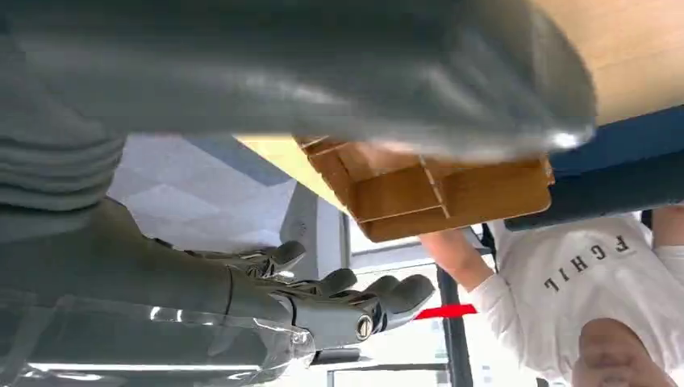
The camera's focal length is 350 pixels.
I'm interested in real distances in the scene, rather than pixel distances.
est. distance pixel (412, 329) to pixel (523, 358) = 2.78 m
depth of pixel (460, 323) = 3.18 m
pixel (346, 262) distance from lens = 1.64 m
